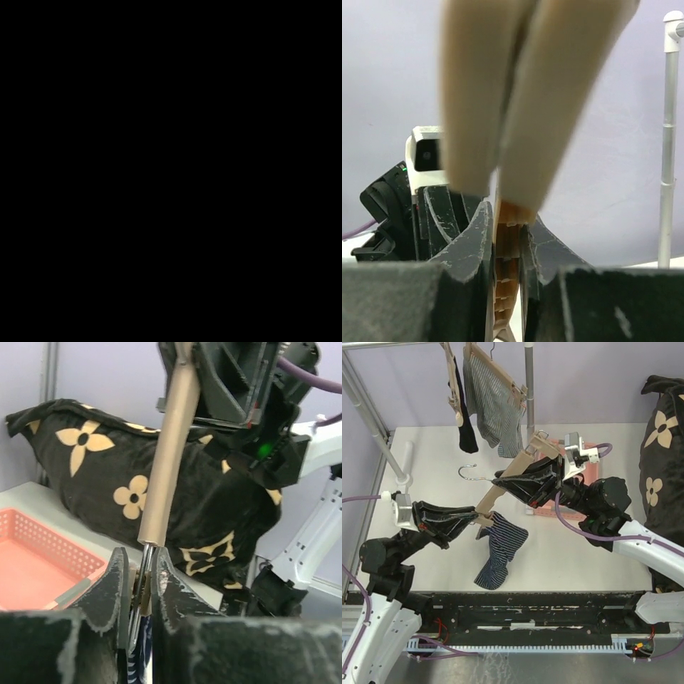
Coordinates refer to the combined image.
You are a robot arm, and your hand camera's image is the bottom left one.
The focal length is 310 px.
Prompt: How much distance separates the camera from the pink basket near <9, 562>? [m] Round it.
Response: approx. 0.63 meters

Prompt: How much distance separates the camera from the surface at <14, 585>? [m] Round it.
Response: approx. 0.58 meters

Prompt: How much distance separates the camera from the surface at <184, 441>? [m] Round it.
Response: approx. 0.16 meters

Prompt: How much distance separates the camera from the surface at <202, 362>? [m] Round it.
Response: approx. 0.16 meters

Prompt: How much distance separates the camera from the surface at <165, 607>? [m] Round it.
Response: approx. 0.08 meters

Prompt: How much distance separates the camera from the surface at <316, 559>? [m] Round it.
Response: approx. 0.54 meters

